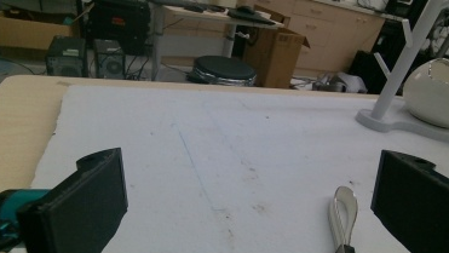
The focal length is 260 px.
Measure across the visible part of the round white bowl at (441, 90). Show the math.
Physical size ≈ 12.4 cm
Opposite edges: (441, 59), (441, 126)
Size in pixels = 126 - 59 = 67 px
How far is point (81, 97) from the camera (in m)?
0.35
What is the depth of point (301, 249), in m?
0.20
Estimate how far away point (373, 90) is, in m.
2.70
